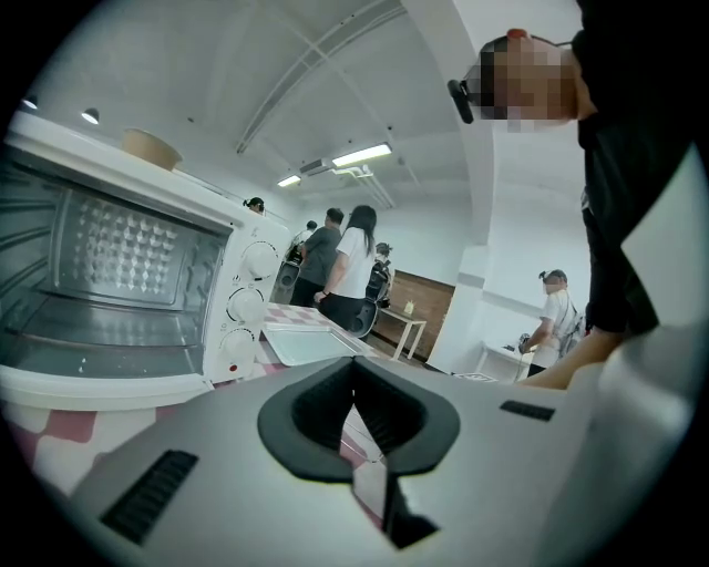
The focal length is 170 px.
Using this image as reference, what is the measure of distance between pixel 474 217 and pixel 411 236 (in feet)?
4.858

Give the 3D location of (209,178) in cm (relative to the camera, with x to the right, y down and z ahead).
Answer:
(-411.9, -292.9, 357.8)

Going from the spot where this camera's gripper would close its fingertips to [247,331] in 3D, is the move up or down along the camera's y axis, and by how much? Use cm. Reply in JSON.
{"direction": "down", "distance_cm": 2.4}

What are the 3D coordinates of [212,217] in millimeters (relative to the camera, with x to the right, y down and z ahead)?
(-154, -68, 148)

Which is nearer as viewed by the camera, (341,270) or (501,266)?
(341,270)

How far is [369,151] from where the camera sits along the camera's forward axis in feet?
7.051

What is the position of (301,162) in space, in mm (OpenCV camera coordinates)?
(-1304, -3113, 3838)

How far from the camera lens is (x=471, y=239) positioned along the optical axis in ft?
7.327

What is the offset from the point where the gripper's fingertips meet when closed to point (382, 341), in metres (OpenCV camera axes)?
(0.571, 1.094, 2.792)

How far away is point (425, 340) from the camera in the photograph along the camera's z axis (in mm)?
2572

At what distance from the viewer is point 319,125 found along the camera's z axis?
2.440 m

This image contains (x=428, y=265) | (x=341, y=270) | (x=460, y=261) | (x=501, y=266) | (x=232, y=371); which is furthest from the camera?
(x=428, y=265)

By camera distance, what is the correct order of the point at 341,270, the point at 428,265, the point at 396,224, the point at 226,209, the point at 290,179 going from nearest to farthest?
the point at 226,209 → the point at 341,270 → the point at 428,265 → the point at 396,224 → the point at 290,179

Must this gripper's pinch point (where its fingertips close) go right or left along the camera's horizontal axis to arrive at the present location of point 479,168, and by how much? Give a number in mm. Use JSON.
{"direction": "right", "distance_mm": 1016}

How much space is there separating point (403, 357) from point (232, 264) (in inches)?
114.40

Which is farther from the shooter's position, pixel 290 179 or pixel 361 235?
pixel 290 179

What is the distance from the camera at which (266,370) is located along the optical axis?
12.11 inches

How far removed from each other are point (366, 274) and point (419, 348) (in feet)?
6.931

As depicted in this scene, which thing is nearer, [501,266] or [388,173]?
[501,266]

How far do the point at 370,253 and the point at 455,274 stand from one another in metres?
2.023

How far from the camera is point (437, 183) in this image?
2686mm

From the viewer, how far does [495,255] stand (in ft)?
6.896

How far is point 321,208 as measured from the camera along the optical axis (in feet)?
16.271

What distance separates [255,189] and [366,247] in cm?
524.7

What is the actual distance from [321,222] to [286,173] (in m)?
2.014

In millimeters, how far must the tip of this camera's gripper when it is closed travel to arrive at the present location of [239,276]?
178

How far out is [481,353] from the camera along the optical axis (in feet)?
6.525
